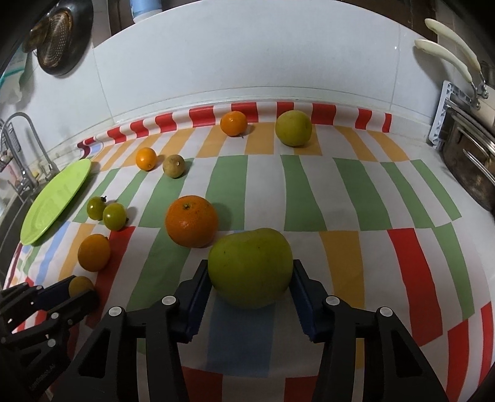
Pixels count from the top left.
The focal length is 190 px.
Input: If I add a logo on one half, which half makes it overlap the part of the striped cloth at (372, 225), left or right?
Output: right
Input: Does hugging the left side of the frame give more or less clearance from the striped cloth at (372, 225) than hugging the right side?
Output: more
